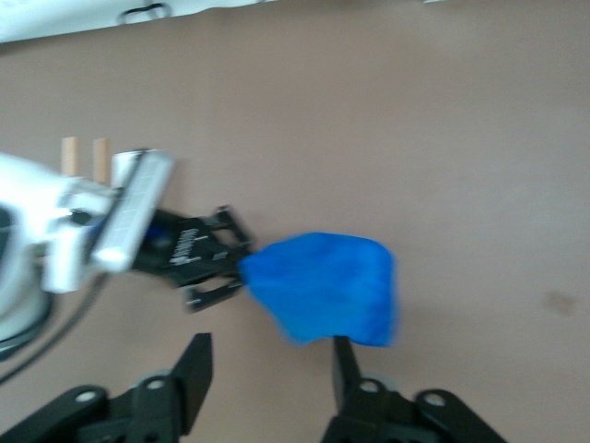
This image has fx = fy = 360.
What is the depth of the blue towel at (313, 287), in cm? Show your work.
Actual size ≈ 16.9 cm
Edges: (248, 286), (394, 290)
Size in pixels = √((394 − 248)² + (290 − 286)²) = 146 px
Depth = focal length × actual size / size in pixels = 360 × 16.9 / 146 = 41.7 cm
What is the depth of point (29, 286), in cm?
34.5
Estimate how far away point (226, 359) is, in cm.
63.5
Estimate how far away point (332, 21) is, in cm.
59.8
